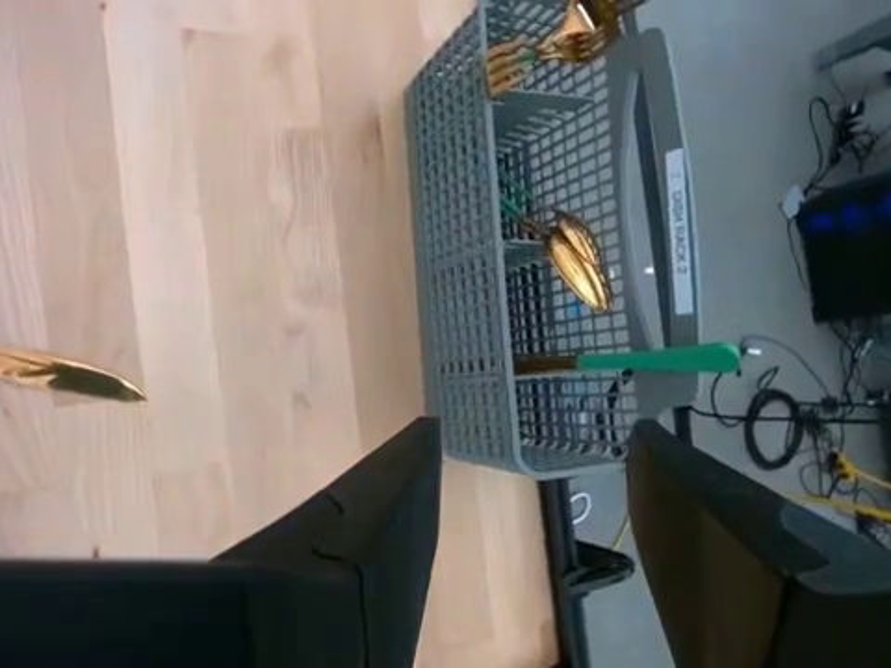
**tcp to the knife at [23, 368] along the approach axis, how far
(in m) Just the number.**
0.227

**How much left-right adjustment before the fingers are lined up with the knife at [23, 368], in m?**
0.282 left

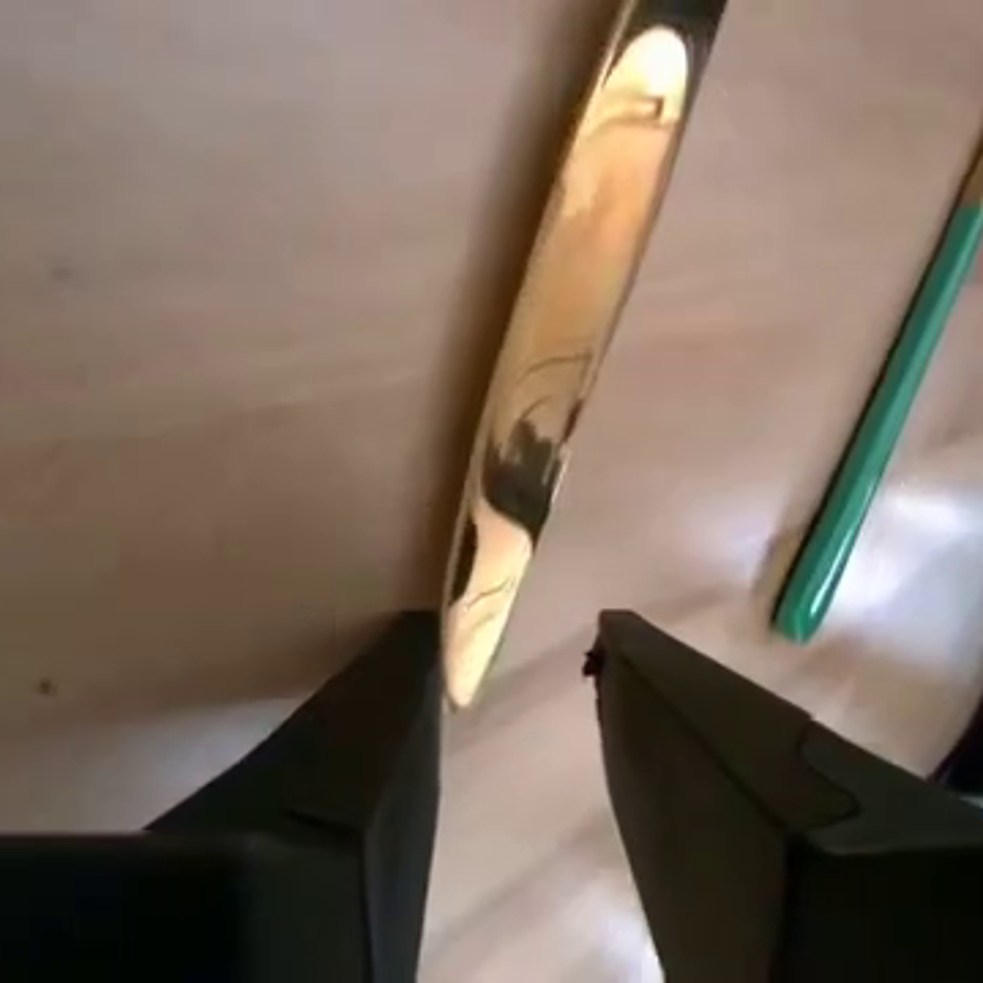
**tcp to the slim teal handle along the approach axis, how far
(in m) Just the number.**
0.072

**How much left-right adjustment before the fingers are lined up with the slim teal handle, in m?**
0.070 right

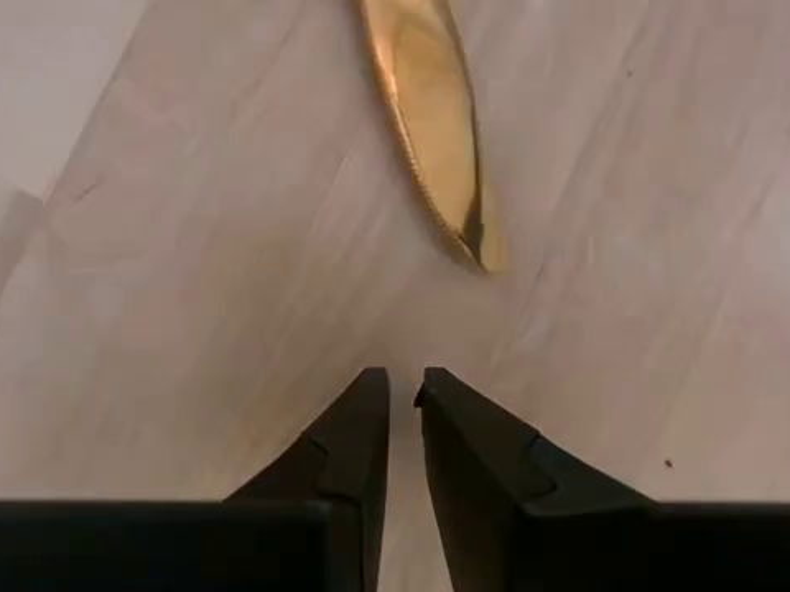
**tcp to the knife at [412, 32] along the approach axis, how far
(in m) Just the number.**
0.018

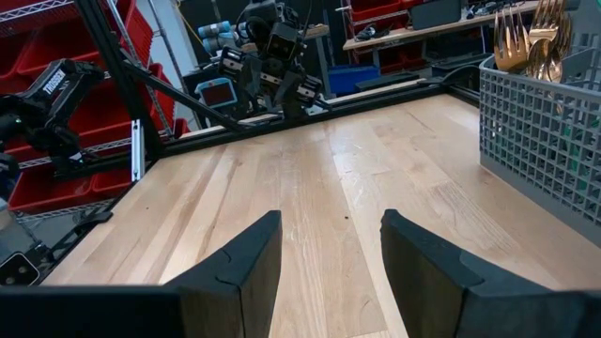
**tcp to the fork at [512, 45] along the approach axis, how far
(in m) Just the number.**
0.244

